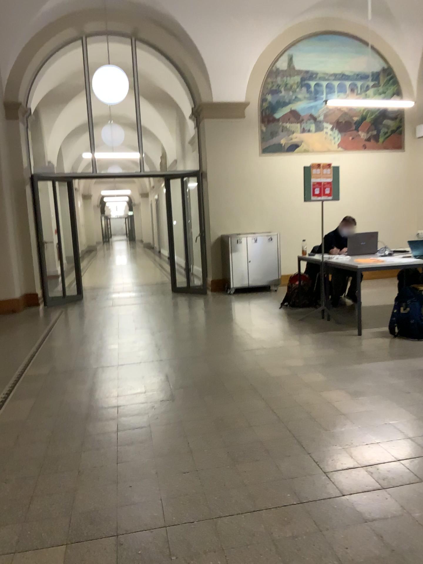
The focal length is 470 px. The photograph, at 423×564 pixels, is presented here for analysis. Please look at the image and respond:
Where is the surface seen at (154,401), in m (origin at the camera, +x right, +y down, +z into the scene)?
(-0.40, 0.88, 3.31)

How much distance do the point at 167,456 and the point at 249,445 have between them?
1.48 ft

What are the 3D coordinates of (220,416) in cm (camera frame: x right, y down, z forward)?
(6, 90, 299)

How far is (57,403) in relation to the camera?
3359 mm

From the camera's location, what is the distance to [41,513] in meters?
2.09

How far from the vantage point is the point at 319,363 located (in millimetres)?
3938

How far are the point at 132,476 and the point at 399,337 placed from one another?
3.13 metres

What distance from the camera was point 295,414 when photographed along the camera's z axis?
296cm

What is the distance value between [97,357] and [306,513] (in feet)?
9.49

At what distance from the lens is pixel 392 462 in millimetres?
2330

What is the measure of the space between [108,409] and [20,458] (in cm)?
70

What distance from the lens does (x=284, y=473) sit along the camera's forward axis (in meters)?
2.28

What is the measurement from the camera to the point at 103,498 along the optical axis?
2174mm

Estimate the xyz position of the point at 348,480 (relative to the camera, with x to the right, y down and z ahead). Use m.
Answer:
(0.64, 0.95, 2.19)

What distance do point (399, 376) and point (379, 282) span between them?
1.47m

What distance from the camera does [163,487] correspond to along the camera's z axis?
2.23 meters

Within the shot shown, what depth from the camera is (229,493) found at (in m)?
2.15
